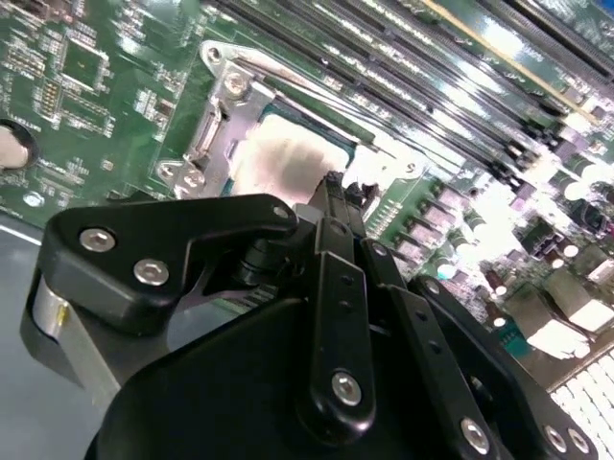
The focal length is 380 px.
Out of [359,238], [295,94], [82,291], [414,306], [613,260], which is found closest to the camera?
[82,291]

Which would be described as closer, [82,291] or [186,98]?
[82,291]

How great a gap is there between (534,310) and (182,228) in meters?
0.177

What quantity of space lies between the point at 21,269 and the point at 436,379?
184 mm

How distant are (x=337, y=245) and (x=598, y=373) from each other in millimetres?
151

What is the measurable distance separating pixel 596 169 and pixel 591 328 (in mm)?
74

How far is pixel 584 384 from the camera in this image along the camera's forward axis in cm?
17.4

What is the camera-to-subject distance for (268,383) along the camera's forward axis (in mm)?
65

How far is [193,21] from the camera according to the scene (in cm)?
14.2

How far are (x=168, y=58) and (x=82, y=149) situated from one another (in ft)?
0.194

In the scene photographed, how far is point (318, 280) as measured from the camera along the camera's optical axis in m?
0.087

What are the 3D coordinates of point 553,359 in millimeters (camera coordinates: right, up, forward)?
(126, -67, 191)

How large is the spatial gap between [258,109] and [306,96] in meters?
0.020

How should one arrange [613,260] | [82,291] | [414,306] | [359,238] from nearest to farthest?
1. [82,291]
2. [414,306]
3. [359,238]
4. [613,260]

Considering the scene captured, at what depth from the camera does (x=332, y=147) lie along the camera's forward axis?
0.515 feet

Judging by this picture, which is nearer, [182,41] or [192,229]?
[192,229]

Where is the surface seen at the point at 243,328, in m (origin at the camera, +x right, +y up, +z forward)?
(-0.012, -0.019, 0.074)

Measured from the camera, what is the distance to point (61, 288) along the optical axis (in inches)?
2.73

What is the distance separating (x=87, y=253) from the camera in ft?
0.223

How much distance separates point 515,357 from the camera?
209 mm

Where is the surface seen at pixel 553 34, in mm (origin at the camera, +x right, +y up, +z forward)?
(87, 68, 132)

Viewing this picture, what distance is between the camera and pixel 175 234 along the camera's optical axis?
3.28 inches

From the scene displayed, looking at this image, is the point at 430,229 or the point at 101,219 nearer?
the point at 101,219
